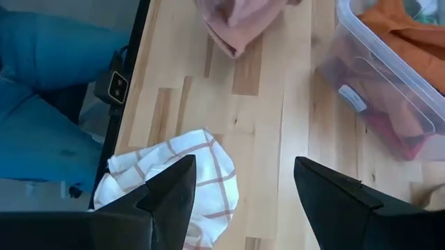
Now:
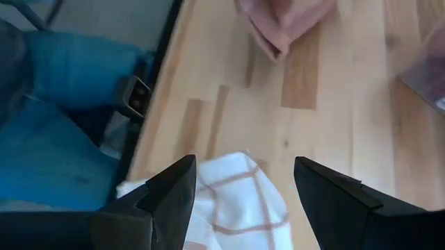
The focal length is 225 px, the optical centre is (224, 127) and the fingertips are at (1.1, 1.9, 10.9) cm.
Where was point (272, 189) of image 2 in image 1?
[223, 154]
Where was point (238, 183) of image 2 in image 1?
[198, 151]
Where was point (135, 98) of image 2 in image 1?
[115, 89]
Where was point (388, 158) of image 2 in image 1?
[305, 130]
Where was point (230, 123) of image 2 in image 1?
[193, 106]
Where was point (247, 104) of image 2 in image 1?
[206, 91]
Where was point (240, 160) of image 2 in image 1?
[201, 135]
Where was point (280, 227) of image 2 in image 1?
[229, 179]
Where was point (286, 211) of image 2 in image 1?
[234, 168]
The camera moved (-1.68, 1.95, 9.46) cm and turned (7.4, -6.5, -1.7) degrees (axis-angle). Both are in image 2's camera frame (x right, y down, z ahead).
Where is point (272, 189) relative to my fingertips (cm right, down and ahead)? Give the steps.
Same point in image 1: (223, 154)
Lens distortion: small
With the camera's turn undone = (223, 154) rotated by (-7.4, 6.5, 1.7) degrees = (248, 185)
Shift in x = 248 - 272 = -24 px
Pixels from centre = 248 - 224 = 24 px
Depth = (focal length * move right - pixels from centre * move ahead) / shift = (225 * (-1.68) - 24 * 9.46) / (-24) = (-378 - 227.04) / (-24) = -605.04 / (-24) = 25.2 cm
Right of the camera = (x - centre x) * depth / focal length = (272 - 224) * 25.2 / 225 = 5.4 cm
Down from the camera = (y - centre y) * depth / focal length = (189 - 127) * 25.2 / 225 = 6.9 cm
Offset = (right, down, depth) - fingertips = (5.4, 6.9, 25.2) - (1.1, 1.9, 10.9) = (4.3, 5.0, 14.3) cm
Between the fingers? no
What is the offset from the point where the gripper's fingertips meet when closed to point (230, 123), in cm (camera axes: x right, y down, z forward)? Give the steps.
Same point in image 1: (193, 106)
Lens distortion: small
With the camera's turn undone = (193, 106) rotated by (-7.4, 6.5, 1.7) degrees = (219, 135)
Shift in y = 135 - 123 = 12 px
Pixels from centre = 135 - 127 = 8 px
Depth = (focal length * move down - pixels from centre * move ahead) / shift = (225 * 1.95 - 8 * 9.46) / 12 = (438.75 - 75.68) / 12 = 363.07 / 12 = 30.3 cm
Right of the camera = (x - centre x) * depth / focal length = (230 - 224) * 30.3 / 225 = 0.8 cm
Down from the camera = (y - centre y) * depth / focal length = (123 - 127) * 30.3 / 225 = -0.5 cm
Offset = (right, down, depth) - fingertips = (0.8, -0.5, 30.3) - (1.1, 1.9, 10.9) = (-0.3, -2.4, 19.4) cm
Between the fingers? no
